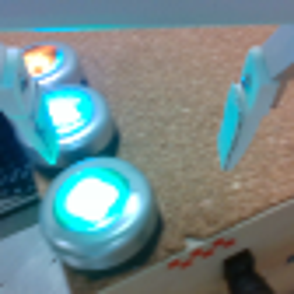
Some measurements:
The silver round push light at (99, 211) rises 1.6 in from the tabletop.
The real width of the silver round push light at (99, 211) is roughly 2.4 in.
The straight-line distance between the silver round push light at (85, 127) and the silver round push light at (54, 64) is 3.2 in.
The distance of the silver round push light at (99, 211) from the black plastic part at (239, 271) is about 4.9 in.
